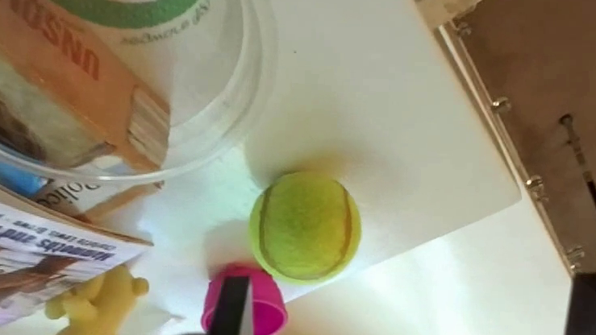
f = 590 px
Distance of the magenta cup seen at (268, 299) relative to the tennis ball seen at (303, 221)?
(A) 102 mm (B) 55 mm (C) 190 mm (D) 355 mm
A
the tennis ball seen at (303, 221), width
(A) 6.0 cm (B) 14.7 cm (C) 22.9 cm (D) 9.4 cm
A
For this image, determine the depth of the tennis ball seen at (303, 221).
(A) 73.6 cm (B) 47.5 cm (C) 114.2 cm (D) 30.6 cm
D
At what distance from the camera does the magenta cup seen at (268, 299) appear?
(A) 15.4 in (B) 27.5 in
A
